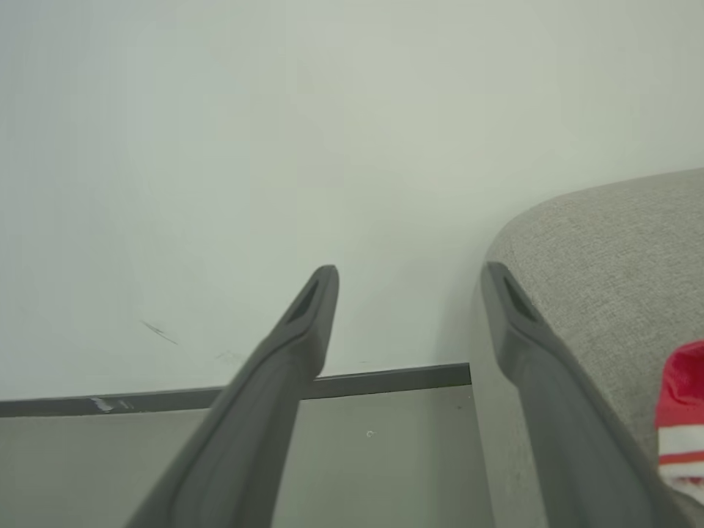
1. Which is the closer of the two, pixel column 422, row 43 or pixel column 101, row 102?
Pixel column 422, row 43
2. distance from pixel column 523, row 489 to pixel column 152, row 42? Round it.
42cm
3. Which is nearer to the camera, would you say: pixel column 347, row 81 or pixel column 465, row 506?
Pixel column 347, row 81
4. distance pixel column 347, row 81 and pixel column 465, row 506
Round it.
47cm
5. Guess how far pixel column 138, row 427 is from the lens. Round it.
64cm
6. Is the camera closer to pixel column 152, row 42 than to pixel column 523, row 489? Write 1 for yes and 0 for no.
0
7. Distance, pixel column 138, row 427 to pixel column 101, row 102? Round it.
53cm
